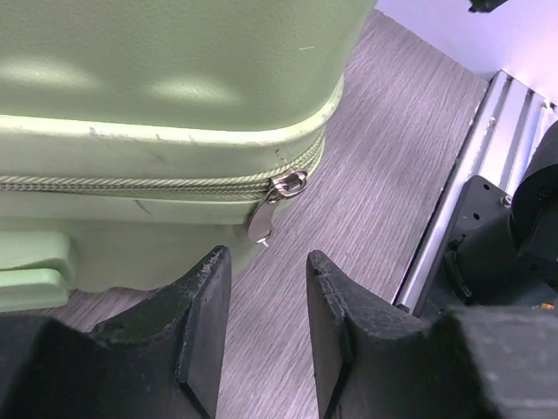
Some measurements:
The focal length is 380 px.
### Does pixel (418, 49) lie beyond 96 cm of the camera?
No.

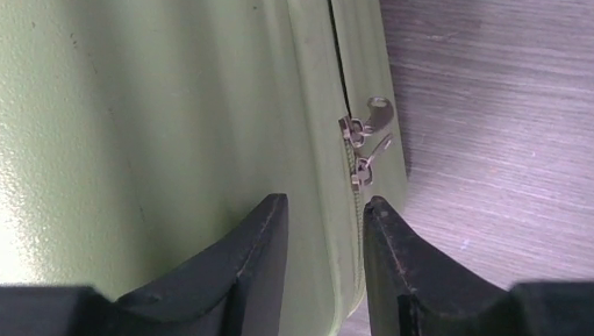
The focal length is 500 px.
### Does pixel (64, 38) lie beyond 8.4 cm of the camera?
Yes.

